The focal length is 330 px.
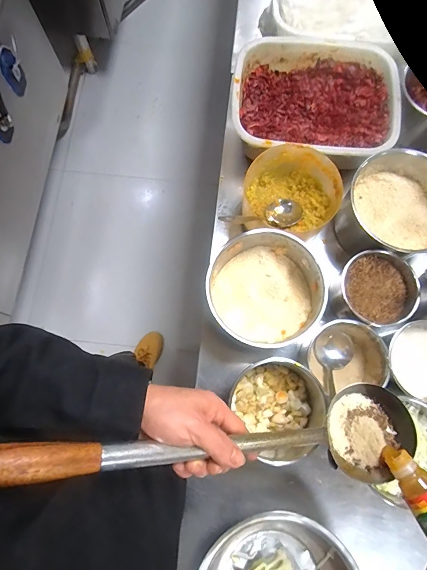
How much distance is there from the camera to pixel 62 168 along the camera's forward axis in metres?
1.542

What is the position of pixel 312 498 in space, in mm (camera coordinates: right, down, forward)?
(174, 376, 589)

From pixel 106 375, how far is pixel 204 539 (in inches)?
17.39

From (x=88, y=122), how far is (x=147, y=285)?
829mm

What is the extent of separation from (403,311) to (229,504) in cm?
45.8

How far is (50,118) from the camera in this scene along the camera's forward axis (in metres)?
1.253

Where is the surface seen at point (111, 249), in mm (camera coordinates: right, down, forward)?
(-502, -176, 1650)

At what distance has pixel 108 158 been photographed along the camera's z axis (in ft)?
5.216

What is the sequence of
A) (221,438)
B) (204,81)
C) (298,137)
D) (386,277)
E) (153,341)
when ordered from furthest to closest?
(204,81)
(153,341)
(298,137)
(386,277)
(221,438)

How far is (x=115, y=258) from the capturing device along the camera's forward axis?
5.466 ft

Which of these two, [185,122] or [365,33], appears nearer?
[365,33]

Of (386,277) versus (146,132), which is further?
(146,132)

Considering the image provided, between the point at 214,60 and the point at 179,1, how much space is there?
430 mm

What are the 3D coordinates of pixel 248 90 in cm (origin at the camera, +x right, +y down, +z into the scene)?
(7.5, -41.7, 71.8)

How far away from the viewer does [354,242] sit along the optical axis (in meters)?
0.672

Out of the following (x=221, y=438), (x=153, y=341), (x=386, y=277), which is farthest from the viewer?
(x=153, y=341)

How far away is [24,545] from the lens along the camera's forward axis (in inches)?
8.70

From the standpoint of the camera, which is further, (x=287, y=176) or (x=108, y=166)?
(x=108, y=166)

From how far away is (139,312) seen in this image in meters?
1.669

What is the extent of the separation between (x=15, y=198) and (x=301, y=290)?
1.151 metres

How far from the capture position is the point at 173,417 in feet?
1.000

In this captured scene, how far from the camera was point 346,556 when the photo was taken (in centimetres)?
50.2

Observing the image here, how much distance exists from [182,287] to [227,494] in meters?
1.134
